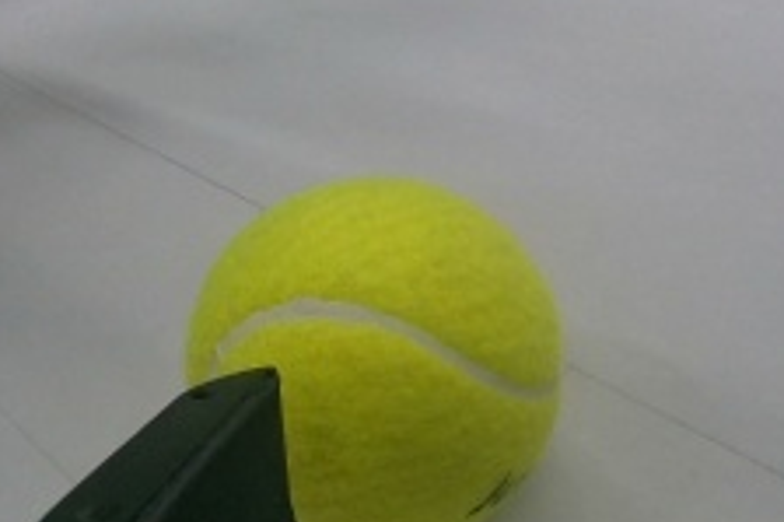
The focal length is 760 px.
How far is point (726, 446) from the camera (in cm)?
16.3
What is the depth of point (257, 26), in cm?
33.4
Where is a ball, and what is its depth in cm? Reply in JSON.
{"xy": [376, 362], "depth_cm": 11.3}
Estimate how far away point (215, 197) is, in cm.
24.3
